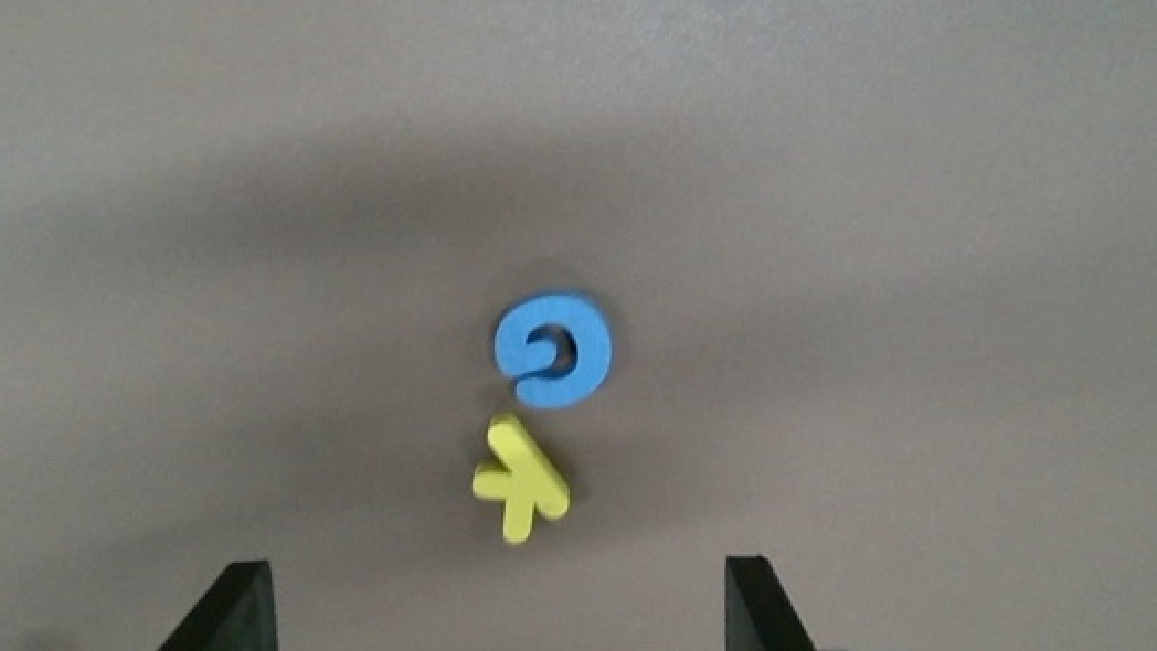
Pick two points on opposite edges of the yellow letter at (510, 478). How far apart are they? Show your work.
Actual size ≈ 2.3 cm
Endpoints: (480, 499), (546, 455)
Size in the image = √((546 - 480)² + (499 - 455)²) = 79 px
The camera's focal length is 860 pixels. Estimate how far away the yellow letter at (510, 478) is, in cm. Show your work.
Depth = focal length × actual size / size in the image = 860 × 2.3 / 79 = 25.0 cm
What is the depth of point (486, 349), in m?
0.238
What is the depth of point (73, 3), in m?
0.218
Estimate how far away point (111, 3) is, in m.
0.218
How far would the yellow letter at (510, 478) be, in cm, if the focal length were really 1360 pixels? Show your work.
Depth = focal length × actual size / size in the image = 1360 × 2.3 / 79 = 39.6 cm
